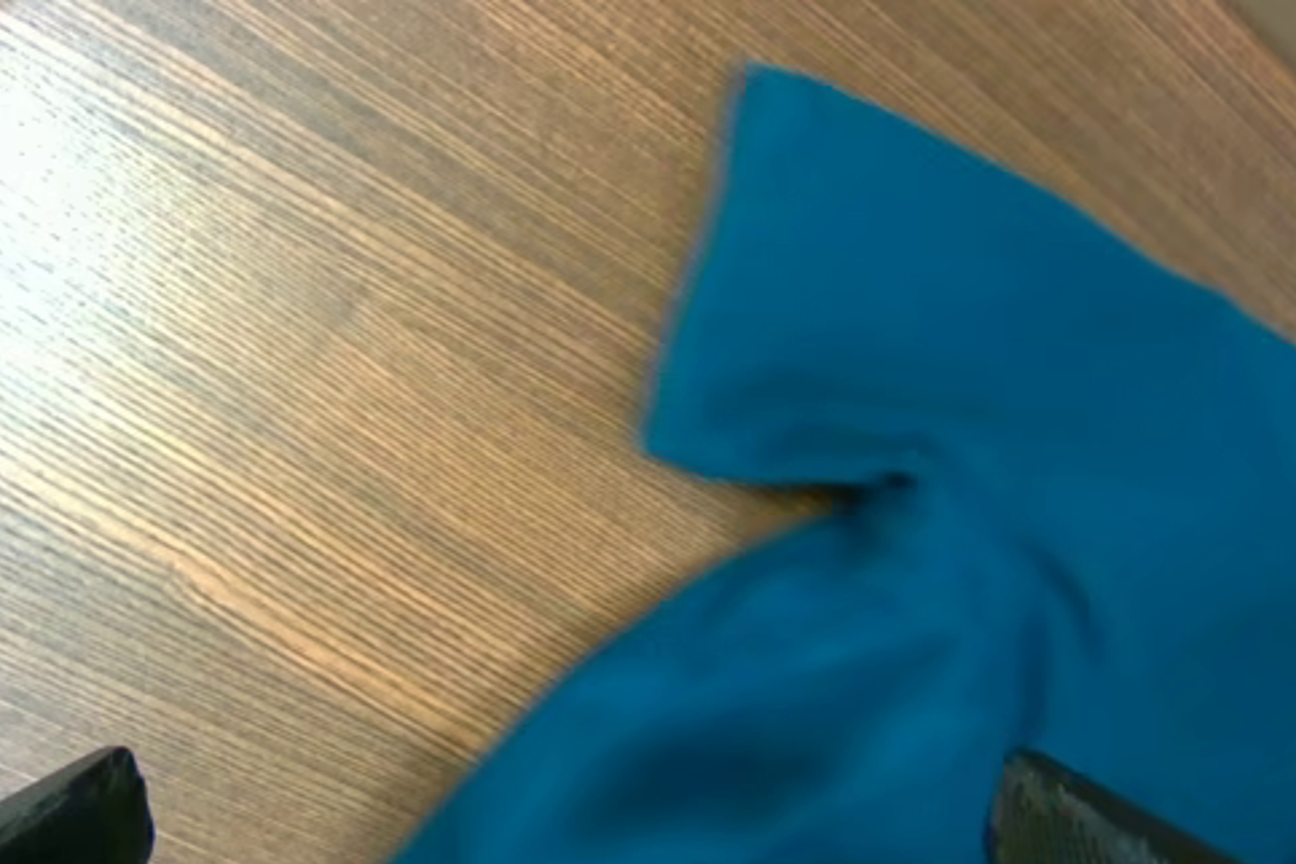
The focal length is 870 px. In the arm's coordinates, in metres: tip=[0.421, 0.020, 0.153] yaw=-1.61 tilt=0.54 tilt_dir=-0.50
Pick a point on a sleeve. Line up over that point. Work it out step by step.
Sleeve: at (978, 562)
Spot straight below the gripper: (425, 612)
Error right in the image ≈ 0.183 m
Error up in the image ≈ 0.014 m
Image right, in the arm's axes = (cos(yaw), sin(yaw)) = (cos(-1.61), sin(-1.61)) = (-0.039, -0.999)
Image up, in the arm's axes = (-sin(yaw), cos(yaw)) = (0.999, -0.039)
Move = error right × image right + error up × image up = 0.183 × (-0.039, -0.999) + 0.014 × (0.999, -0.039) = (0.007, -0.183) m
New position = tip + move = (0.421, 0.020) + (0.007, -0.183) = (0.428, -0.163) m
Distance to move = √(0.007² + (-0.183)²) = 0.183 m
Lined up before moving (within 0.02 m)? 0.183 ≥ 0.02, so no
